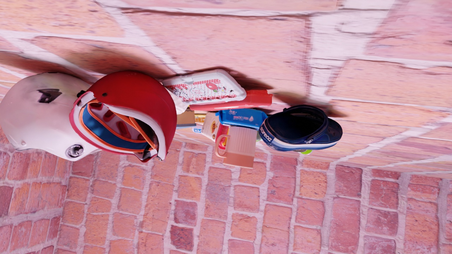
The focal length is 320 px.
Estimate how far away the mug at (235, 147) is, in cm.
88.9
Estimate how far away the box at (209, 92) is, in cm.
66.0
